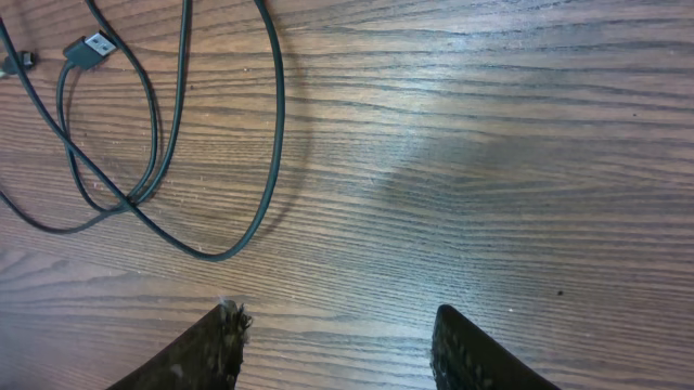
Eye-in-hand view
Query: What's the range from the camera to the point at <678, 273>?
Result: 15.3 cm.
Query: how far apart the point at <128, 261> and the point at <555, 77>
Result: 30.3 cm.
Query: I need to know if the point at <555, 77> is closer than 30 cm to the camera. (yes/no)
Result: Yes.
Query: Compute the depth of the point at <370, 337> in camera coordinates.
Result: 21.5 cm.
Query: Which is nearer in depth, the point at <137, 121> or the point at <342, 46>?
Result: The point at <342, 46>.
